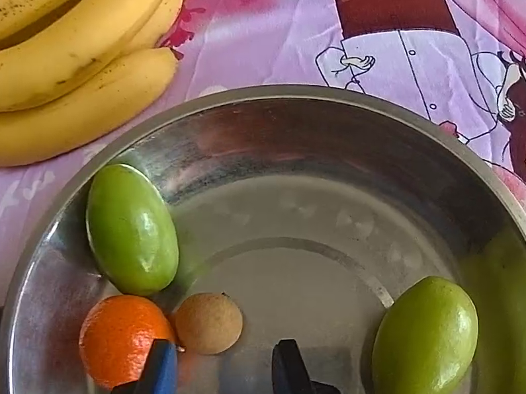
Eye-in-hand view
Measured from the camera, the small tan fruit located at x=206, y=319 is 6.3 inches away.
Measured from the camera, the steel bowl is 7.3 inches away.
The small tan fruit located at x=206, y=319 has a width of 1.1 inches.
